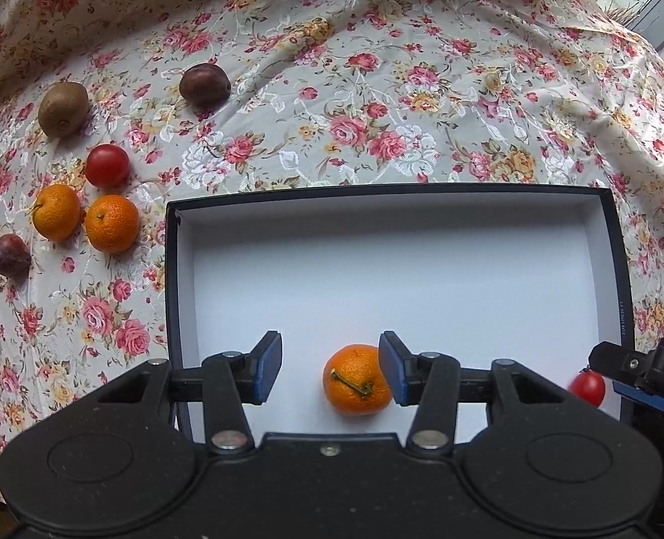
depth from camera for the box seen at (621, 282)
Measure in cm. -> 19.9
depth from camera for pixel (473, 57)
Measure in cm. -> 26.7
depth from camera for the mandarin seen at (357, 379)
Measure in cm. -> 17.6
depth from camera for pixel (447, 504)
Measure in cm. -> 4.4
